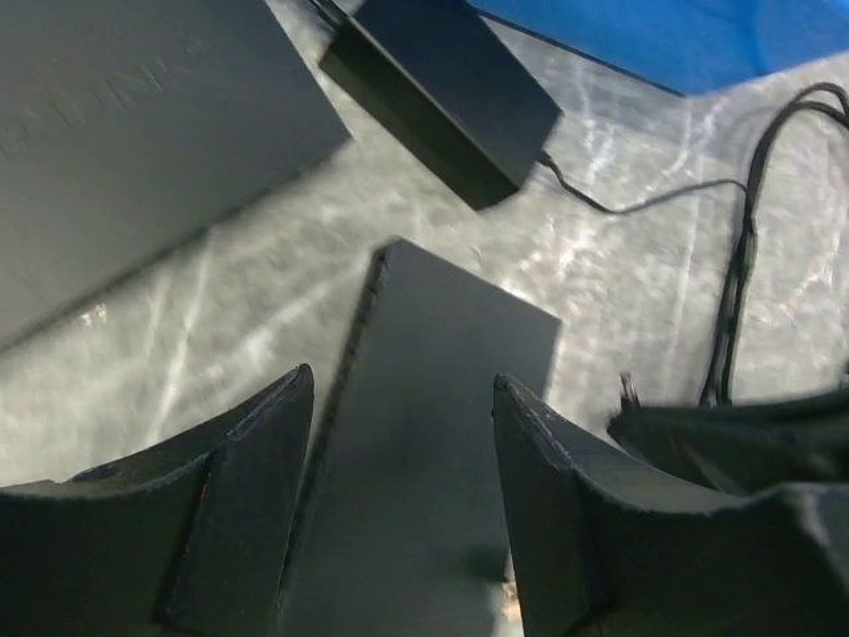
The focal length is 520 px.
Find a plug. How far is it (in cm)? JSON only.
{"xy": [422, 63], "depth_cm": 21.7}
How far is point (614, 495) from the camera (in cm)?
6.6
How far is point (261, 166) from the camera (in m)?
0.19
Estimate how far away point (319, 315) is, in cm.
22.2
